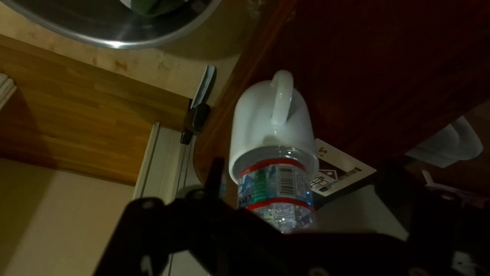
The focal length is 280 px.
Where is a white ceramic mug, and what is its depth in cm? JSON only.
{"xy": [271, 117], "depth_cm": 24.1}
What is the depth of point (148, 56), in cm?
46.0
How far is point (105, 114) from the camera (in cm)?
186.8
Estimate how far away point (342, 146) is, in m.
0.382
